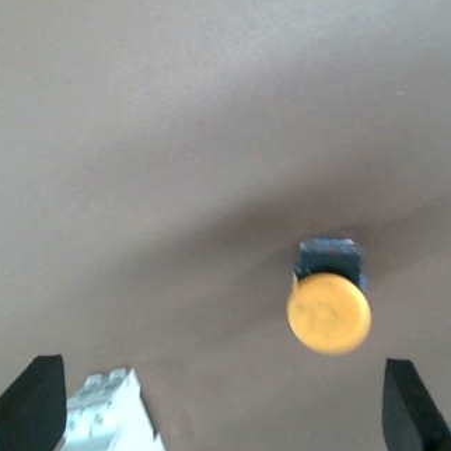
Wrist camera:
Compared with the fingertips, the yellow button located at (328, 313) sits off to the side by 4 cm right.
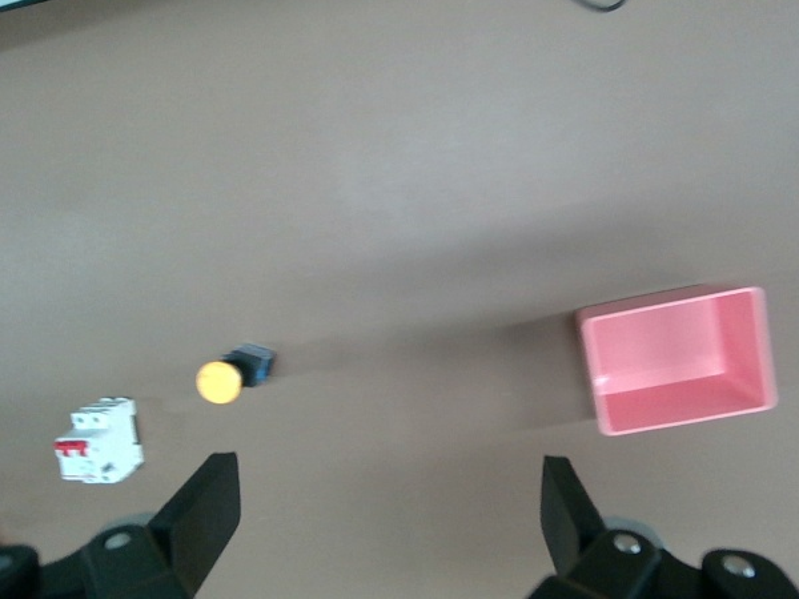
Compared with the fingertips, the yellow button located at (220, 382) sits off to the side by 17 cm left.
